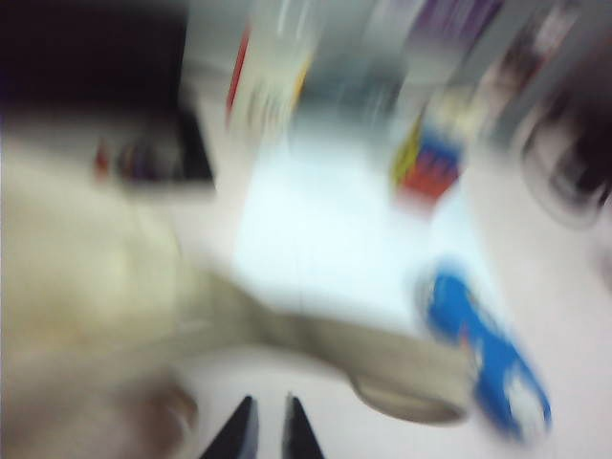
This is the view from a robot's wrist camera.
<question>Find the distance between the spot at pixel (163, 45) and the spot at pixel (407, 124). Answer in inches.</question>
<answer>13.0 inches</answer>
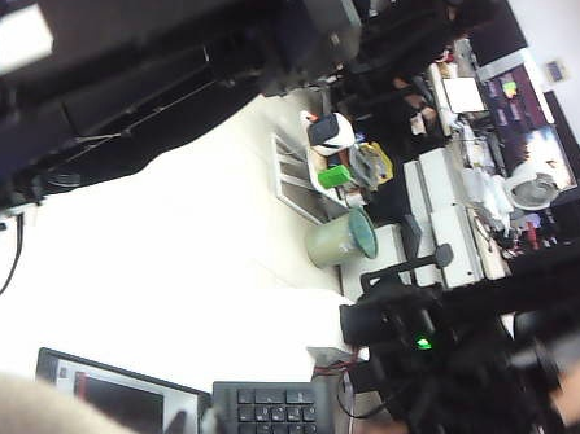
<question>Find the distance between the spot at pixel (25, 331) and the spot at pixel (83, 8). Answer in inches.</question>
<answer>15.8 inches</answer>
